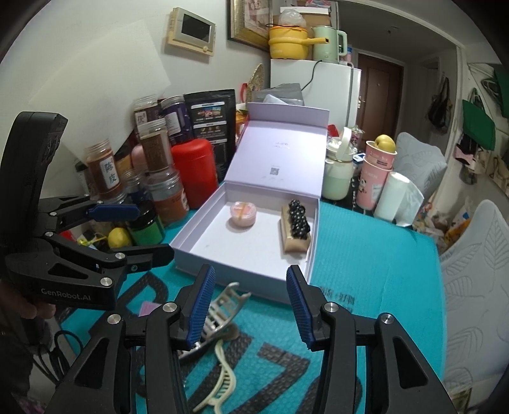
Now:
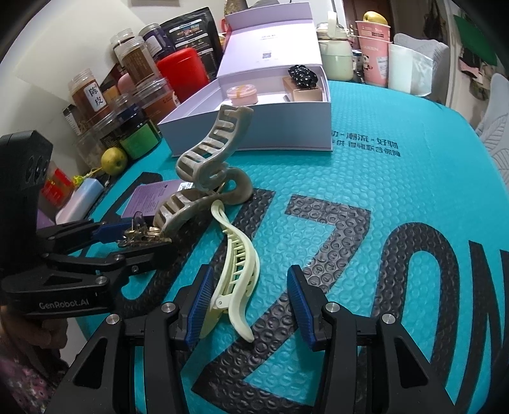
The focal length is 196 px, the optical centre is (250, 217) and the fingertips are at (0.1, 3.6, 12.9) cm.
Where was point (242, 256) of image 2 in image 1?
[229, 381]
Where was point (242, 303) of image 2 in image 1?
[221, 404]
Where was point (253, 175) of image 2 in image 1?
[240, 320]
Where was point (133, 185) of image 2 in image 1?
[139, 283]
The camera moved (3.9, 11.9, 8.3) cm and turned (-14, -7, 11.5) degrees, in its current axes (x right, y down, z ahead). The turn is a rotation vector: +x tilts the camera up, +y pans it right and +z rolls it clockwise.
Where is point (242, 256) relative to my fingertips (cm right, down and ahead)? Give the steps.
Match in image 1: (229, 381)
Lens distortion: too large to triangulate
Depth ≈ 13.2 cm
Right of the camera = (x − centre x) × depth ÷ focal length = (242 − 250) × 13.2 ÷ 196 = -0.5 cm
Down from the camera = (y − centre y) × depth ÷ focal length = (256 − 217) × 13.2 ÷ 196 = 2.6 cm
Offset = (right, down, depth) − fingertips = (-0.5, 2.6, 13.2) − (0.1, 3.6, 12.9) = (-0.6, -1.0, 0.3) cm
Between the fingers? maybe
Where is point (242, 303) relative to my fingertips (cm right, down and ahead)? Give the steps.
Match in image 1: (221, 404)
Lens distortion: too large to triangulate
Depth ≈ 11.4 cm
Right of the camera ≈ -0.5 cm
Down from the camera ≈ 5.4 cm
Offset = (right, down, depth) − fingertips = (-0.5, 5.4, 11.4) − (0.1, 3.6, 12.9) = (-0.6, 1.8, -1.5) cm
Between the fingers? maybe
